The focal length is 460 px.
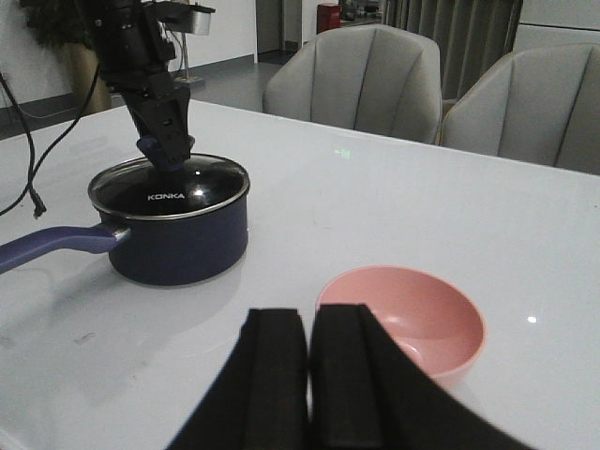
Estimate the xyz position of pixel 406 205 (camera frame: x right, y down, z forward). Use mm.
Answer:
(159, -12, 675)

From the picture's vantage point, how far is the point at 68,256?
21.63 inches

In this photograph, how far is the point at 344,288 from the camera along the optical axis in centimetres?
42.8

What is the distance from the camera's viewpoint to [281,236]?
593 mm

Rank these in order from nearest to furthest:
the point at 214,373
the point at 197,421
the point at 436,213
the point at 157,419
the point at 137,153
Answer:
the point at 197,421
the point at 157,419
the point at 214,373
the point at 436,213
the point at 137,153

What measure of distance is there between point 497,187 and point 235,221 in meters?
0.456

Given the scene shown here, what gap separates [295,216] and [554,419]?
1.248 ft

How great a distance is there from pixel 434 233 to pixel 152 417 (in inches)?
15.92

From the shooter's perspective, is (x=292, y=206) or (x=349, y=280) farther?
(x=292, y=206)

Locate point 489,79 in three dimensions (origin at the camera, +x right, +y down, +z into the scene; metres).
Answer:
(0.441, -0.309, 1.065)

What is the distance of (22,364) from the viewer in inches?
15.76

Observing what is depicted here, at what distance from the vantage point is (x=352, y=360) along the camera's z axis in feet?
0.298

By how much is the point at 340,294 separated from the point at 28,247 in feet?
0.878

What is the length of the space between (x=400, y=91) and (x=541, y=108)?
322 mm

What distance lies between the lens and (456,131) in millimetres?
1064

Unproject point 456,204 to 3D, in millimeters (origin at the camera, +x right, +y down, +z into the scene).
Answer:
(233, -14, 681)

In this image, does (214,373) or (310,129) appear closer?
(214,373)

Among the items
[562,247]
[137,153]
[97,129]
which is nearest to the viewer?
[562,247]

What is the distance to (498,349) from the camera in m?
0.424

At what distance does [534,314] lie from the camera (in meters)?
0.467

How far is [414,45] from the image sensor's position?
1167 millimetres

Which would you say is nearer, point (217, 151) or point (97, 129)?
point (217, 151)

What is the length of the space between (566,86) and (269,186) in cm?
75.0
